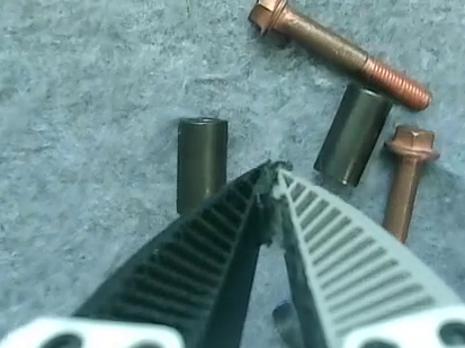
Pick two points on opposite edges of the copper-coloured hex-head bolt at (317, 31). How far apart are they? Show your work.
Physical size: about 6.9 cm
Edges: (257, 1), (419, 83)
Size in the image = sqrt((419 - 257)^2 + (83 - 1)^2) = 182 px
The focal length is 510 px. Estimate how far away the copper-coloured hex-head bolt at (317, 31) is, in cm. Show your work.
Depth = focal length * physical size / size in the image = 510 * 6.9 / 182 = 19.3 cm
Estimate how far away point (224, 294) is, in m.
0.09
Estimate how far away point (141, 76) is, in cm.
19.2
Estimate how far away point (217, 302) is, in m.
0.09
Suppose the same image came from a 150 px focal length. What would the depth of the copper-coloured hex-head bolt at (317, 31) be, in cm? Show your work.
Depth = focal length * physical size / size in the image = 150 * 6.9 / 182 = 5.7 cm
